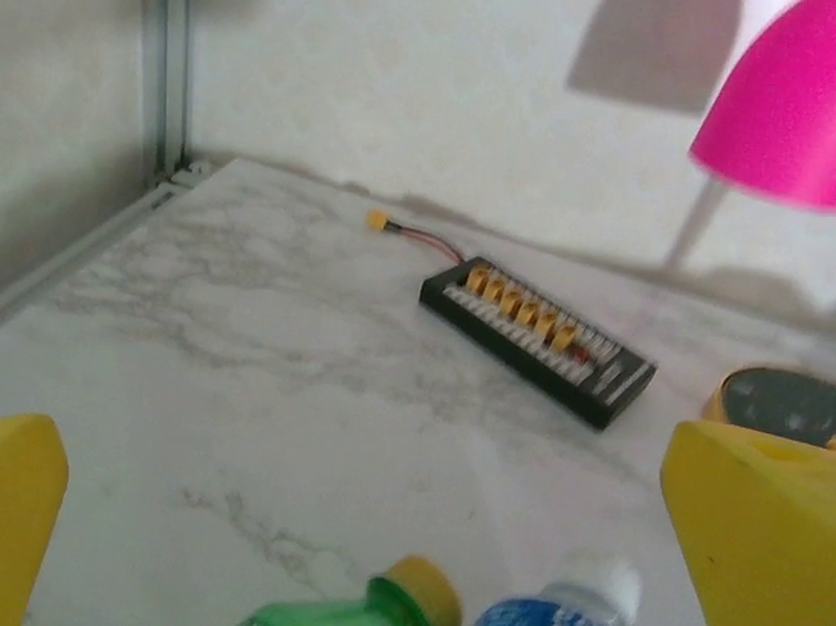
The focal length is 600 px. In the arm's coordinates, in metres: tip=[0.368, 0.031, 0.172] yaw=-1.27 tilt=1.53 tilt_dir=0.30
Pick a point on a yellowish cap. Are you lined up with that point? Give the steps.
Yellowish cap: at (427, 590)
Going straight down, the gripper lands: below the image
Error right in the image ≈ 0.042 m
Error up in the image ≈ 0.045 m
Image right, in the arm's axes = (cos(yaw), sin(yaw)) = (cos(-1.27), sin(-1.27)) = (0.296, -0.955)
Image up, in the arm's axes = (-sin(yaw), cos(yaw)) = (0.955, 0.296)
Move = error right × image right + error up × image up = 0.042 × (0.296, -0.955) + 0.045 × (0.955, 0.296) = (0.055, -0.027) m
New position = tip + move = (0.368, 0.031) + (0.055, -0.027) = (0.423, 0.004) m
Length of the move = √(0.055² + (-0.027)²) = 0.061 m
Lined up (within 0.02 m)? 0.061 ≥ 0.02, so no
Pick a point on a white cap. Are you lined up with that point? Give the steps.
White cap: at (607, 579)
Going straight down, the gripper lands: below the image
Error right in the image ≈ 0.110 m
Error up in the image ≈ 0.056 m
Image right, in the arm's axes = (cos(yaw), sin(yaw)) = (cos(-1.27), sin(-1.27)) = (0.296, -0.955)
Image up, in the arm's axes = (-sin(yaw), cos(yaw)) = (0.955, 0.296)
Move = error right × image right + error up × image up = 0.110 × (0.296, -0.955) + 0.056 × (0.955, 0.296) = (0.086, -0.088) m
New position = tip + move = (0.368, 0.031) + (0.086, -0.088) = (0.454, -0.057) m
Length of the move = √(0.086² + (-0.088)²) = 0.123 m
Lined up (within 0.02 m)? 0.123 ≥ 0.02, so no
